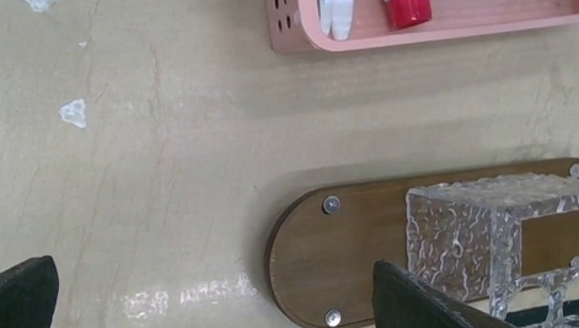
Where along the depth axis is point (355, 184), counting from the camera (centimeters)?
37.0 centimeters from the camera.

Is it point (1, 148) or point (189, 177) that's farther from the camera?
Point (189, 177), by depth.

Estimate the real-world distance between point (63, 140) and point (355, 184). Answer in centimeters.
Looks like 19.4 centimeters.

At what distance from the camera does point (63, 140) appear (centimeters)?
I'd say 31.2 centimeters.

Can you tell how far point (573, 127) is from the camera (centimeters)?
That's 47.6 centimeters.

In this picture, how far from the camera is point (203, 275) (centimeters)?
Depth: 35.4 centimeters.

